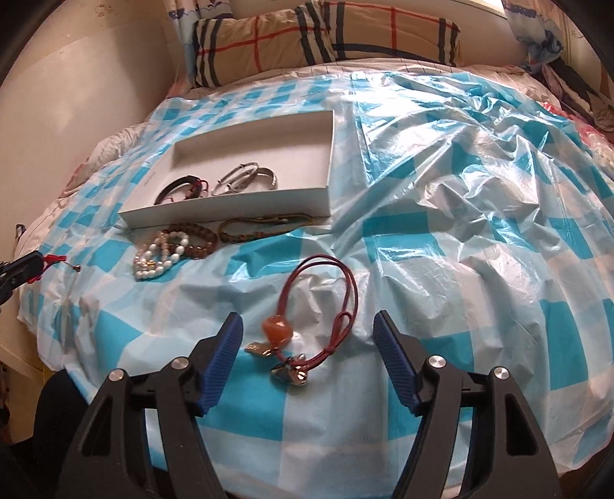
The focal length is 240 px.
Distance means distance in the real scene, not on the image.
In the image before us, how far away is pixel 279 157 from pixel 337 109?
0.565 ft

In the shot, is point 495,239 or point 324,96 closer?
point 495,239

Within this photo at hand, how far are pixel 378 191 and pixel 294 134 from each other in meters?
0.189

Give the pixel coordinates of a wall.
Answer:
[76, 96]

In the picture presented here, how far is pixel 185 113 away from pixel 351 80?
1.847 ft

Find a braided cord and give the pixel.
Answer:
(264, 227)

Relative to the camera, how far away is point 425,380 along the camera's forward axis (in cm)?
6.6

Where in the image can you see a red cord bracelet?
(326,299)

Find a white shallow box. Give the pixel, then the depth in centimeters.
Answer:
(230,209), 22.2 centimeters

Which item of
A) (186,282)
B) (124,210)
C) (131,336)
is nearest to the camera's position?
(131,336)

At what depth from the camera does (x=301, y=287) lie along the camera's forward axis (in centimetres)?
15.0

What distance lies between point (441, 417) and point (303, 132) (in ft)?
1.162

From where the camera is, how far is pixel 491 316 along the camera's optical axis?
107 mm

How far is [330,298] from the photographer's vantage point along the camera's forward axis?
5.58 inches

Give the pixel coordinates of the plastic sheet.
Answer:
(480, 192)

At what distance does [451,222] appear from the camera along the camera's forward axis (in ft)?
0.559

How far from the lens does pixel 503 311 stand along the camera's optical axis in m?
0.102

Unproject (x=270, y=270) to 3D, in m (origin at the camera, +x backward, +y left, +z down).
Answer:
(-0.166, 0.027, 0.009)

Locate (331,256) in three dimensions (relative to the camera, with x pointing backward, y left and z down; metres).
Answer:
(-0.180, -0.018, -0.001)

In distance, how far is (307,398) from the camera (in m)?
0.110

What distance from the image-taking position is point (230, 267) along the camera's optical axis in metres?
0.171

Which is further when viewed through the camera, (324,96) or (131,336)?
(324,96)
